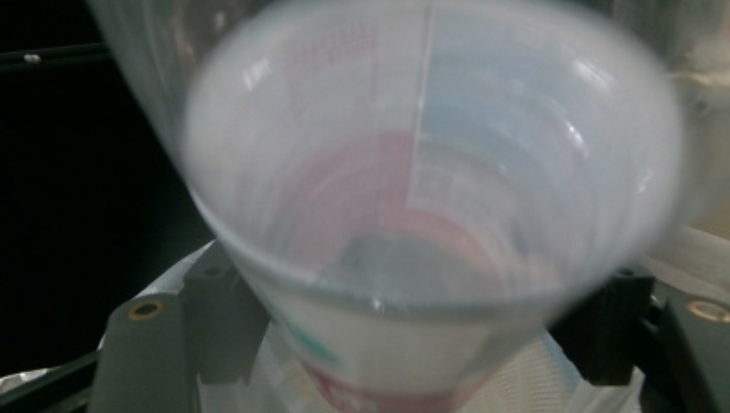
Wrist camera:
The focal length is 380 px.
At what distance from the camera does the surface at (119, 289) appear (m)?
That's 1.231 meters.

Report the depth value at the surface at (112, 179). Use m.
I'd say 1.094 meters.

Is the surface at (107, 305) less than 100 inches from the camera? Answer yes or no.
yes

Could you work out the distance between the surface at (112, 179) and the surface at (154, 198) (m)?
Roughly 0.121 meters in a straight line.

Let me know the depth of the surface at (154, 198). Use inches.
The depth is 45.4 inches.

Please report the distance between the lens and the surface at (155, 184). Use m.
The camera is 1.141 meters from the surface at (155, 184).

